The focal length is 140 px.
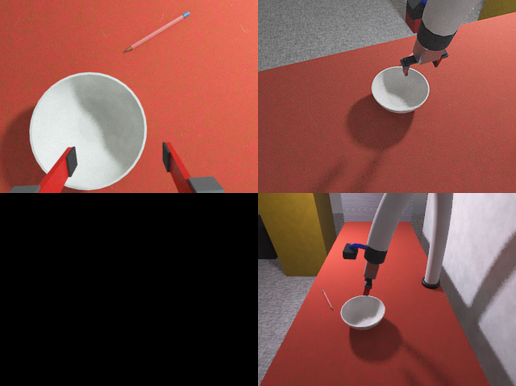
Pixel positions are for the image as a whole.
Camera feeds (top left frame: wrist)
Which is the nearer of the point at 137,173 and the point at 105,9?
the point at 137,173

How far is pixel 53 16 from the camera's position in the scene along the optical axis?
10.01 inches

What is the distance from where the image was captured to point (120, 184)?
23.4cm

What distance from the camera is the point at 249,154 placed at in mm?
245

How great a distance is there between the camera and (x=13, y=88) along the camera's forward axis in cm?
24.2

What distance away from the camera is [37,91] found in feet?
0.795

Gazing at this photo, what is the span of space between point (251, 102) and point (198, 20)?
185 millimetres

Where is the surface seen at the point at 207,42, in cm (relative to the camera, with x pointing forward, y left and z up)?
(25.9, -15.1, 10.4)

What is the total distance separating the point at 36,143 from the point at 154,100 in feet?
0.635

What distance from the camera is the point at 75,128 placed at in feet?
0.769

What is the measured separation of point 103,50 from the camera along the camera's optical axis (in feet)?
0.826

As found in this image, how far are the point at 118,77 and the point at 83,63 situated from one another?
0.070 m

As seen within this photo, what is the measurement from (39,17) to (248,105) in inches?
16.72

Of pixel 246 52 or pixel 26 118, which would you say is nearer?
pixel 26 118

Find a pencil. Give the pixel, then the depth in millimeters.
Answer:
[158,31], 250 millimeters

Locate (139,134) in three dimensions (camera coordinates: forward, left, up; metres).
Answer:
(0.203, -0.015, -0.057)

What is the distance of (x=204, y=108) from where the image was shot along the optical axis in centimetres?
24.9

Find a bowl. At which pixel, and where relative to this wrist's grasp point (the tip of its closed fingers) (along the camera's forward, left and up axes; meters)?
(89,127), offset (0.117, 0.060, -0.004)

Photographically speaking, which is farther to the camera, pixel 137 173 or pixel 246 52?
pixel 246 52
